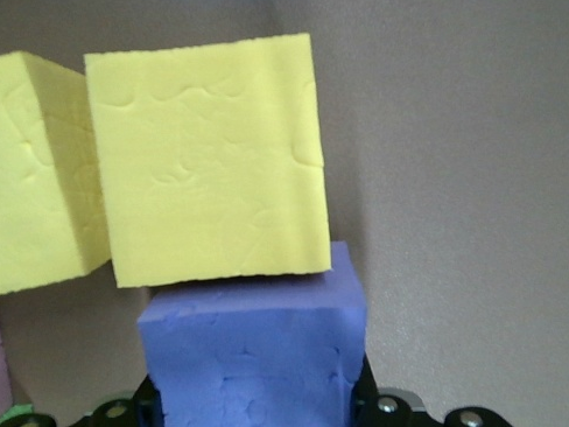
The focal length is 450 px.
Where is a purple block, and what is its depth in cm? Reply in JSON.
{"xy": [253, 358], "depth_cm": 11.9}
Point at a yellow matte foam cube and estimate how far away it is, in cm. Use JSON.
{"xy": [206, 131], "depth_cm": 12.1}
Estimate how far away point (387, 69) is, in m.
0.18
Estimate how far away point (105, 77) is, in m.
0.12
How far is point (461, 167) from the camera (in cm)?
18.1
